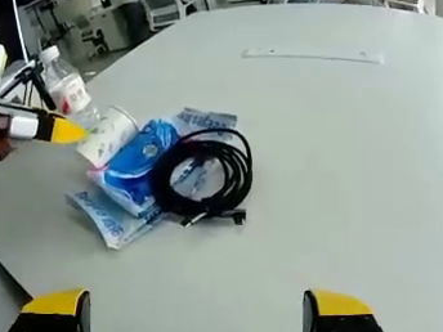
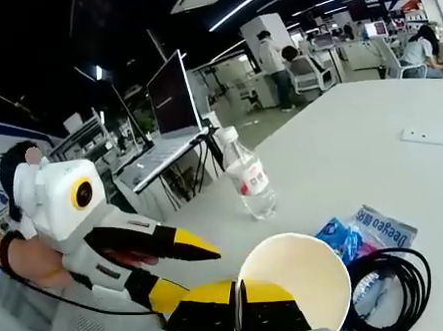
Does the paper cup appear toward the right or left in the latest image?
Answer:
Right.
